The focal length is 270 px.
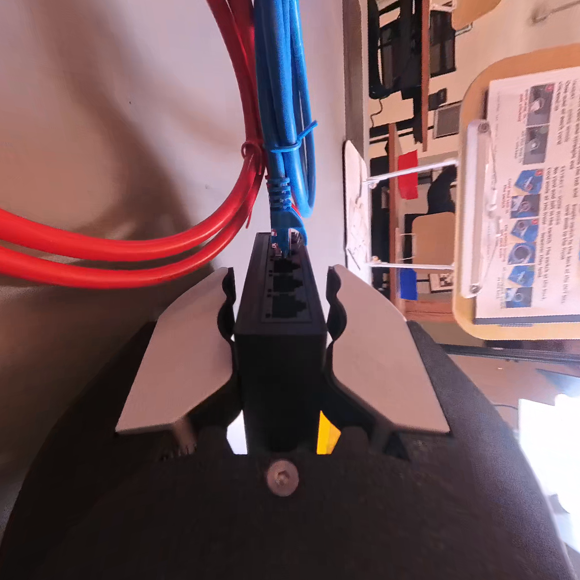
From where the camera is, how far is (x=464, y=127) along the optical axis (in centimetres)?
33.3

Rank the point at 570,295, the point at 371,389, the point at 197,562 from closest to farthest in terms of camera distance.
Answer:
the point at 197,562
the point at 371,389
the point at 570,295

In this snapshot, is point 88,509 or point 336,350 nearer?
point 88,509

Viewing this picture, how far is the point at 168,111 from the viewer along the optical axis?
4.54 inches

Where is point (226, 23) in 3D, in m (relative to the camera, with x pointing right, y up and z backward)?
(-0.020, 0.084, -0.084)

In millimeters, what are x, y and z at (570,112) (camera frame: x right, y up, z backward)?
(315, 200, -313)

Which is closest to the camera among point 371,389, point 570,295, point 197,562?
point 197,562

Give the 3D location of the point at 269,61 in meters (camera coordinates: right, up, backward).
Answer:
(-0.006, 0.068, -0.080)

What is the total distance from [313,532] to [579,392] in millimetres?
679

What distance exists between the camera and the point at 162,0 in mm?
111

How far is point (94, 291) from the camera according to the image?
89mm

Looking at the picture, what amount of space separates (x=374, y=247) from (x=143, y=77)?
69.71 inches

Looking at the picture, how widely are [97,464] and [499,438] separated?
8.5 centimetres

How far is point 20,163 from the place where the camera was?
72 millimetres

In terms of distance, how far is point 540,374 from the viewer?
21.16 inches

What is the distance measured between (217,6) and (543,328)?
0.476 m

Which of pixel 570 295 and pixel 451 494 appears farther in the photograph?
pixel 570 295

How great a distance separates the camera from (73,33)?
8.2cm

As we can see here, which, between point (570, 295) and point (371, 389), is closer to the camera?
point (371, 389)

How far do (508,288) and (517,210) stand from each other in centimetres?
9.9

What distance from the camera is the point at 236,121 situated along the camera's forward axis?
158mm

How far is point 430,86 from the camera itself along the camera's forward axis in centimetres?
333.3

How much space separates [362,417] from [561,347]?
3.901m
